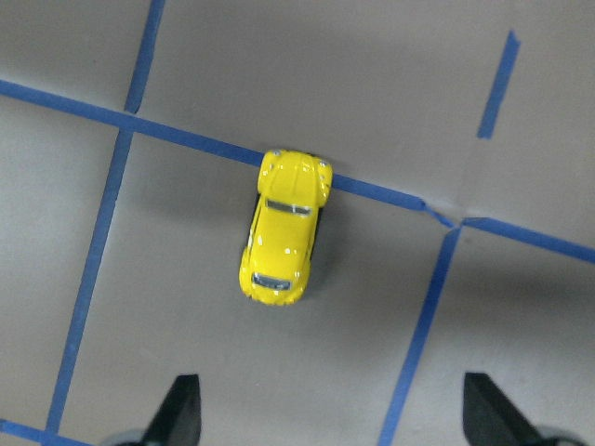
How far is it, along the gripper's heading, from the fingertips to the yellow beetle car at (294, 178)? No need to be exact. 0.13 m
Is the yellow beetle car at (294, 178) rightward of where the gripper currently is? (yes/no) no
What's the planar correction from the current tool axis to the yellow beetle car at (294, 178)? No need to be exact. left by 0.02 m, up by 0.07 m
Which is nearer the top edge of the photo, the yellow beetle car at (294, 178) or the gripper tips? the yellow beetle car at (294, 178)
